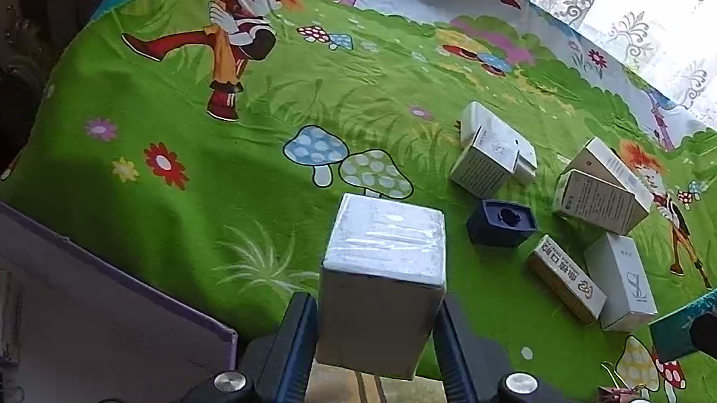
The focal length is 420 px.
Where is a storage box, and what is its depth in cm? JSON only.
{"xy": [550, 262], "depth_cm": 30.4}
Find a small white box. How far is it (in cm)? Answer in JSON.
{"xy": [385, 262], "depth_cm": 10.8}
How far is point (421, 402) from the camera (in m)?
0.184
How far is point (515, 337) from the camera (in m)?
0.268
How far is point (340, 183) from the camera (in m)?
0.299
